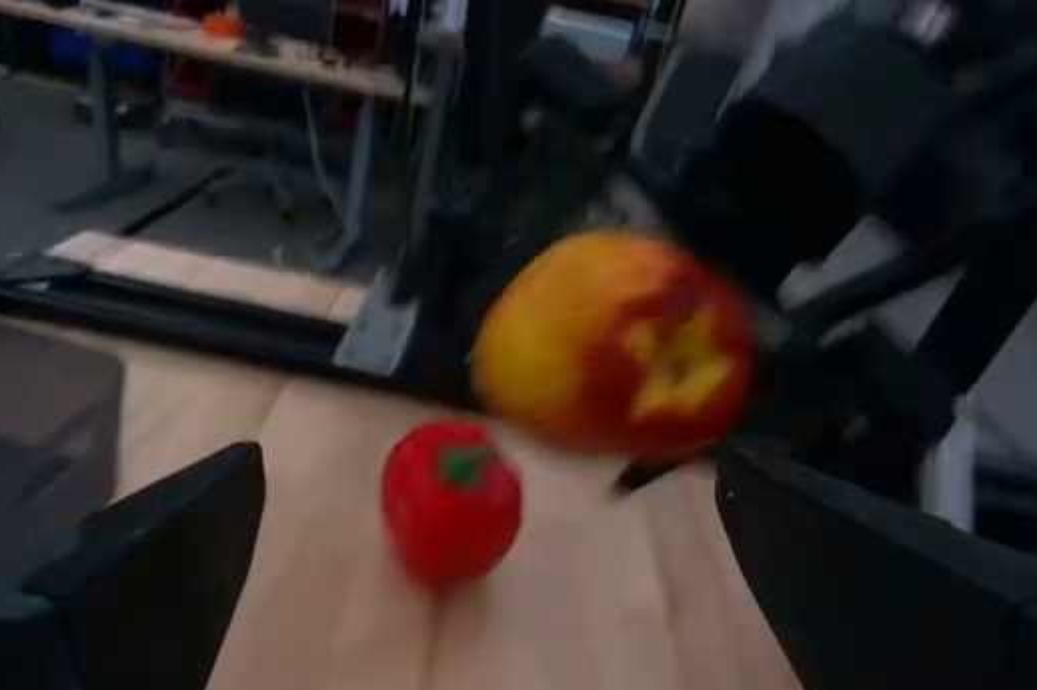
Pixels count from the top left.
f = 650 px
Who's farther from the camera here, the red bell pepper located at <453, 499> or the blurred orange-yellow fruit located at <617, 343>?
the red bell pepper
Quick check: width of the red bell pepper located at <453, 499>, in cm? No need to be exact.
8 centimetres
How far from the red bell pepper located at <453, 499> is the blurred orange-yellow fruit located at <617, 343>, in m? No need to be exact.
0.17 metres
